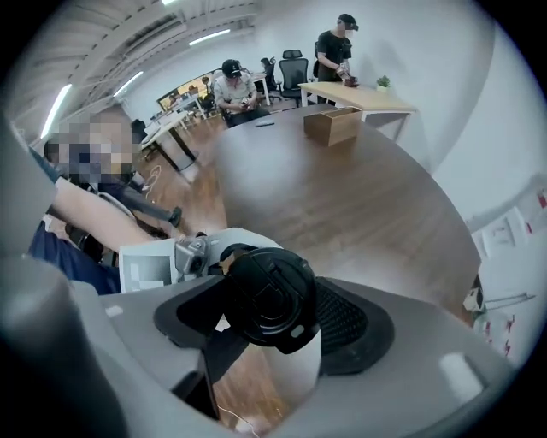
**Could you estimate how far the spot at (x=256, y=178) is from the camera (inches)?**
Somewhere near 16.1 in.

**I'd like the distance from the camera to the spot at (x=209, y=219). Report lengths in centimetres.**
It's 124.7 cm away.

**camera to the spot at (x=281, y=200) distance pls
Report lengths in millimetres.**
It's about 354 mm away.

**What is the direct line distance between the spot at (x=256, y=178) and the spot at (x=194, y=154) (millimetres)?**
Roughly 2280 mm in a straight line.

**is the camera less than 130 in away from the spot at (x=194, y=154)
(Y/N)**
Y

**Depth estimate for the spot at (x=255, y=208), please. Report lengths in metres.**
Around 0.356 m.

